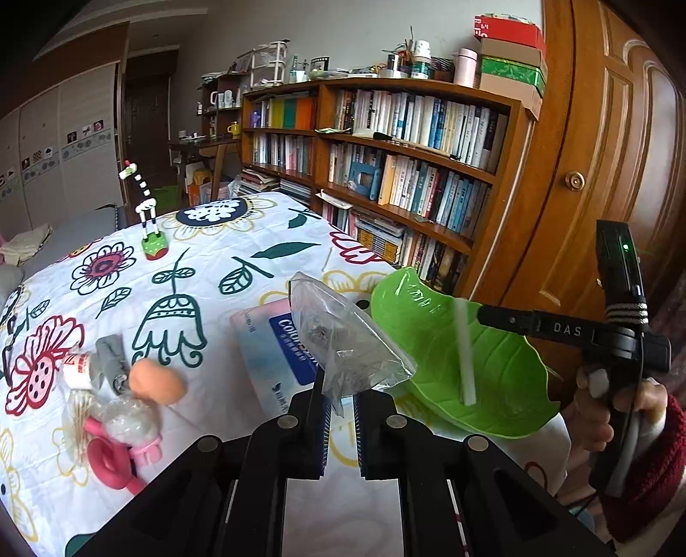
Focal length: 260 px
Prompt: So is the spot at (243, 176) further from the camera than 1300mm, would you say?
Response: Yes

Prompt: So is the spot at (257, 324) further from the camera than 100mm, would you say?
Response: Yes

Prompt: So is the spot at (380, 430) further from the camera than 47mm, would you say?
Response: Yes

